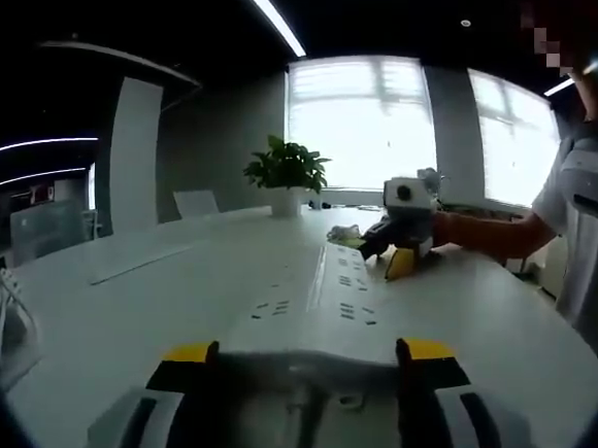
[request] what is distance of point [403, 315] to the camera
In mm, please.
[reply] approx. 144 mm
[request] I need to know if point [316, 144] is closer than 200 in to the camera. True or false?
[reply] true
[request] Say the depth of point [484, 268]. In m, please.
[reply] approx. 0.225 m
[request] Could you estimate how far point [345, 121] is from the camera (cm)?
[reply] approx. 227.1 cm
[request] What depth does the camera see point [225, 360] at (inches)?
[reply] approx. 3.3 in
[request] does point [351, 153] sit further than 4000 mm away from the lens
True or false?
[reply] false
